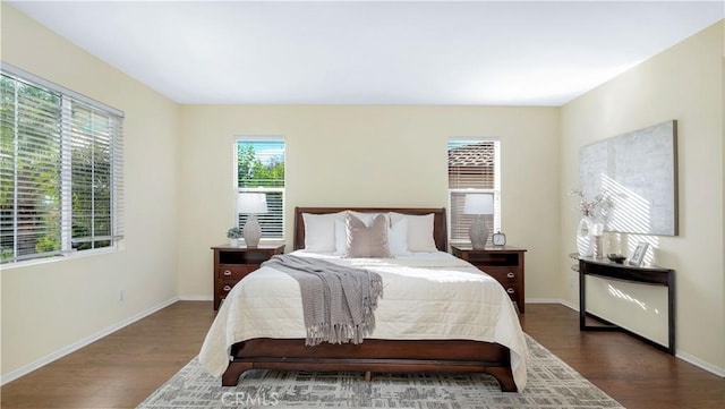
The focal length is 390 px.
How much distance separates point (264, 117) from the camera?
516 centimetres

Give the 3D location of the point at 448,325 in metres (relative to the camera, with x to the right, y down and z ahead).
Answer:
(0.57, 0.81, 2.62)

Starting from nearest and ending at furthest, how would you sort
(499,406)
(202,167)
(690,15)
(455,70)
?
(499,406) < (690,15) < (455,70) < (202,167)

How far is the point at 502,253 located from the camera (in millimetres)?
4773

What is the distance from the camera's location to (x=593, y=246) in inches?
164

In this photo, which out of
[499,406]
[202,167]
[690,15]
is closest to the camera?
[499,406]

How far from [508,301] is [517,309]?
219cm

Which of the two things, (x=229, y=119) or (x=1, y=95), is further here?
(x=229, y=119)

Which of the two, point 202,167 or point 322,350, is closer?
point 322,350

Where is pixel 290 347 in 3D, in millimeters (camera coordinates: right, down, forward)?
(-488, 968, 2645)

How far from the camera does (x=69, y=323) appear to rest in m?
3.23

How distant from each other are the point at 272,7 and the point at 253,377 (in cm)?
260

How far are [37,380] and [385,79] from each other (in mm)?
3823

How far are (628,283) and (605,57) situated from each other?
2166 millimetres

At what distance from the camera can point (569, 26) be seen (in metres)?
2.95

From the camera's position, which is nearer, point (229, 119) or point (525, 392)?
point (525, 392)

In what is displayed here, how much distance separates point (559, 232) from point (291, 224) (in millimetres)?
3522

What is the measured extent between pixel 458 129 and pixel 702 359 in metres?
3.35

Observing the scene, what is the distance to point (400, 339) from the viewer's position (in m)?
2.62

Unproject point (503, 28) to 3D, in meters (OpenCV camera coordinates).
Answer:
(1.09, -1.35, 3.00)

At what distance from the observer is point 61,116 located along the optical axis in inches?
127

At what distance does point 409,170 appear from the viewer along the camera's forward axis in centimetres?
513

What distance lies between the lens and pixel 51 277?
304cm
